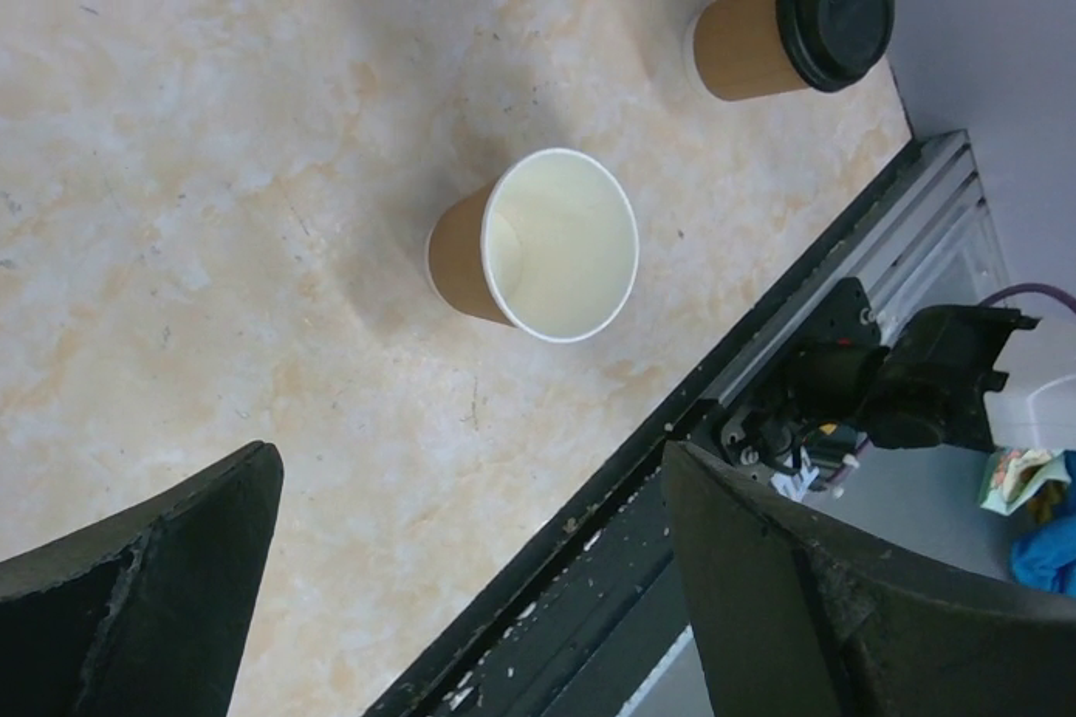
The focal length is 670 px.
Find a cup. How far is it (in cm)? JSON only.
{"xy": [770, 47], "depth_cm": 38.6}
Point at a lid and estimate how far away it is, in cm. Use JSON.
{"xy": [833, 31], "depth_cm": 37.1}
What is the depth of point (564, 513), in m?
0.437
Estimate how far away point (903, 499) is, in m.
0.616
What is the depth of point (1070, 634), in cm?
4.8
